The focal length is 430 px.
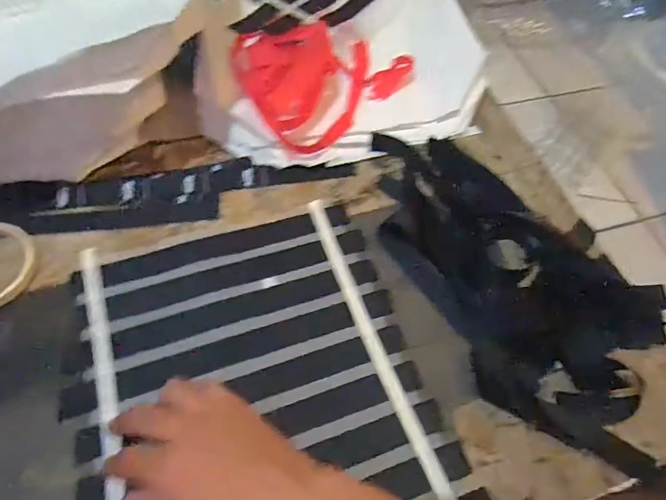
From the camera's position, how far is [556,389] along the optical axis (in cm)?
37.8

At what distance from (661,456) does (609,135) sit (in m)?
0.94

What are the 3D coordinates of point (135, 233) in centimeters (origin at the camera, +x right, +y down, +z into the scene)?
(-20.1, -1.6, 44.0)

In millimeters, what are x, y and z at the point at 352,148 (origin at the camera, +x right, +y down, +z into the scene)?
(22, -115, 491)

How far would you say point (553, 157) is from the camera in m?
1.02

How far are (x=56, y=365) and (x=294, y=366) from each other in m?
0.20

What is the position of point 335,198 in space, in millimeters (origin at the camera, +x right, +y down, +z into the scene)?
(2, -57, 472)

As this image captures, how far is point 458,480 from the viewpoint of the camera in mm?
333

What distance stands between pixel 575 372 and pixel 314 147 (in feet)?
1.10

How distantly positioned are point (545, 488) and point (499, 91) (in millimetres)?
1017

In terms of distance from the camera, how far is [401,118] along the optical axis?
502 mm

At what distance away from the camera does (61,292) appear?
392 mm

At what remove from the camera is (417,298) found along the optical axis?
414 mm

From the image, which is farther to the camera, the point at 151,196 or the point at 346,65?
the point at 346,65

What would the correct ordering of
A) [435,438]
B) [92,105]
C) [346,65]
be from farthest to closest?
1. [346,65]
2. [92,105]
3. [435,438]

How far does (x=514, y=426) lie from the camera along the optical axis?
0.36 metres

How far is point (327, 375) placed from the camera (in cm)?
37.2

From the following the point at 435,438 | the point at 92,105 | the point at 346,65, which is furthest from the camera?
the point at 346,65

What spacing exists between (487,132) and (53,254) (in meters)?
0.48

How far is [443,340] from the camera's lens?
15.51 inches

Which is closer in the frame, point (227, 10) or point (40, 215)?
point (40, 215)

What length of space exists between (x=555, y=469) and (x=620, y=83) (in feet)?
3.95

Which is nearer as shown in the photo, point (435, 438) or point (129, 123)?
point (435, 438)
